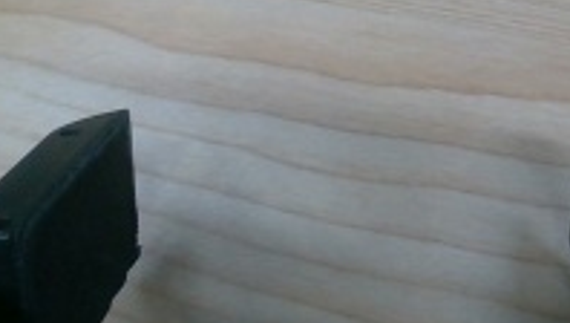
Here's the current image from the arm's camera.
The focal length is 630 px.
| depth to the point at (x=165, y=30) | 134 mm |
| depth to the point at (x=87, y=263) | 78 mm |
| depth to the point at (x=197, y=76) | 128 mm |
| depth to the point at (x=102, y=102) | 126 mm |
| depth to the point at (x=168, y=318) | 105 mm |
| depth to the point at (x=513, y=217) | 110 mm |
